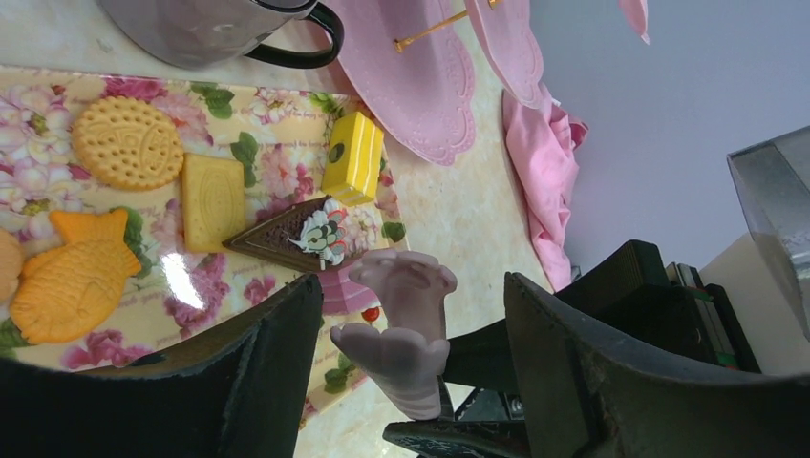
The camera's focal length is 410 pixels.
How should the gripper move laterally to line up with the yellow block at (355, 142): to the right or to the left?
left
If I nudge the gripper to the left, will it move toward the pink cake slice? Yes or no?
Yes.
which way does the yellow block at (355, 142) move in the image to get to the pink cake slice, up or down?
down
